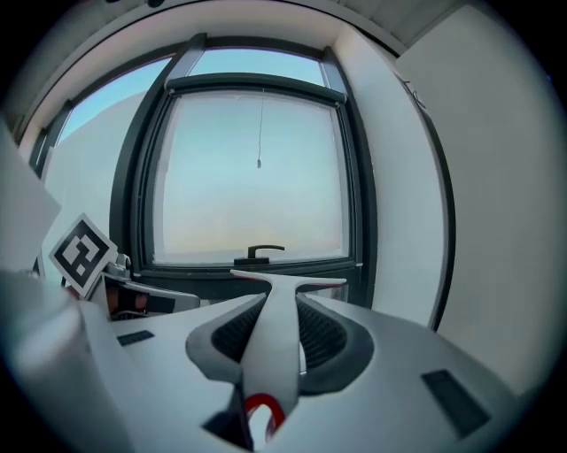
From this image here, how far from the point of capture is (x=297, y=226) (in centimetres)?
51.2

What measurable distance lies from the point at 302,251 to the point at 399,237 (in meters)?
0.353

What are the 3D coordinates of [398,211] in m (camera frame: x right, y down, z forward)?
(0.393, -0.061, 0.369)

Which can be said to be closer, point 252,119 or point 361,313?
point 361,313

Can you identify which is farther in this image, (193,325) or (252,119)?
(252,119)

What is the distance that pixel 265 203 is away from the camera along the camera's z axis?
1.596 ft

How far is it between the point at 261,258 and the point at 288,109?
26.76 inches

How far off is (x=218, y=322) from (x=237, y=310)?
0.019m

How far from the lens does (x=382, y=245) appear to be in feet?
1.441

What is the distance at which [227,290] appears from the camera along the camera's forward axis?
1.288 feet

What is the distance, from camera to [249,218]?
1.552 ft

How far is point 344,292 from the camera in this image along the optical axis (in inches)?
21.02

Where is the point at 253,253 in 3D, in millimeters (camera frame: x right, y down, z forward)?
(-95, 83, 443)

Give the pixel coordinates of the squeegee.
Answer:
(270,363)

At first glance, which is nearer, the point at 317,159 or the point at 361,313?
the point at 361,313

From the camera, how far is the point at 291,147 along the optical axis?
1.674 ft

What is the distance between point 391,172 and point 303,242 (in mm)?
423

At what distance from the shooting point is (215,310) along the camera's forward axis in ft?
0.208
